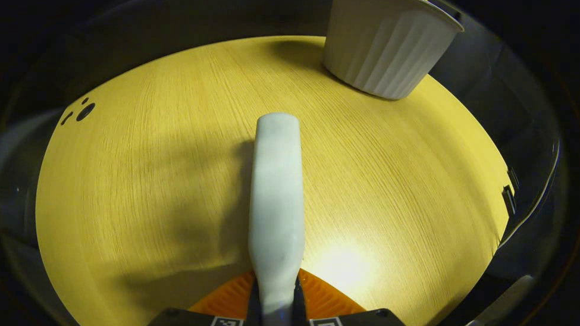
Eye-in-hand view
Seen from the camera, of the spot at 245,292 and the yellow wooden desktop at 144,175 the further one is the yellow wooden desktop at 144,175.
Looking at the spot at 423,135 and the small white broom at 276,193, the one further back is the spot at 423,135.
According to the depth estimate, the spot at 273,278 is 0.088 m from the camera.
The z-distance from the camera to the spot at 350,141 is 0.205 m.
